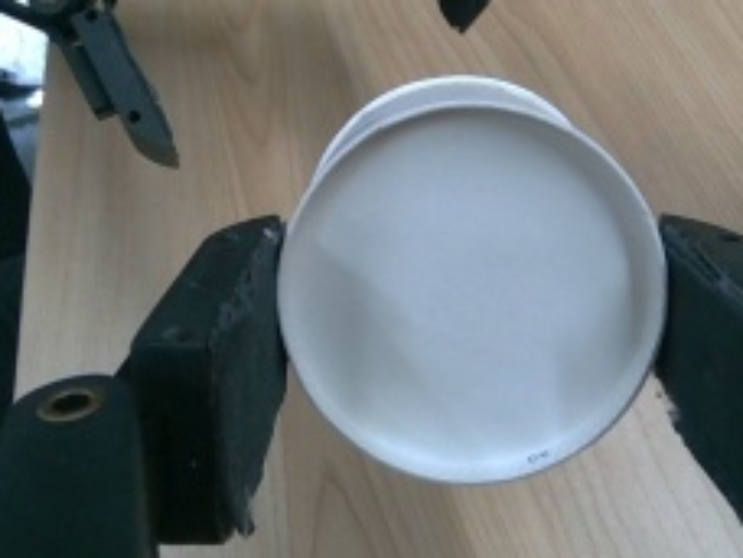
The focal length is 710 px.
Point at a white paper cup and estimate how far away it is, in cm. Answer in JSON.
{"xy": [470, 272], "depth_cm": 9.0}
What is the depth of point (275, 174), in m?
0.285
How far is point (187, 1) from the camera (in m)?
0.363
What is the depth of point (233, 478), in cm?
7.2
